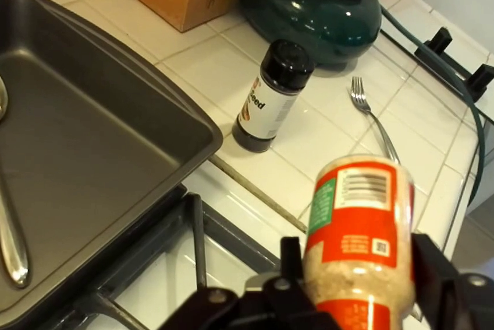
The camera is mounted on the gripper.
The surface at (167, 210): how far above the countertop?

0 mm

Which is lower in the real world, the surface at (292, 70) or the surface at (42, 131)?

The surface at (42, 131)

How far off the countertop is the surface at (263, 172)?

0 mm

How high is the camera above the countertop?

316 mm

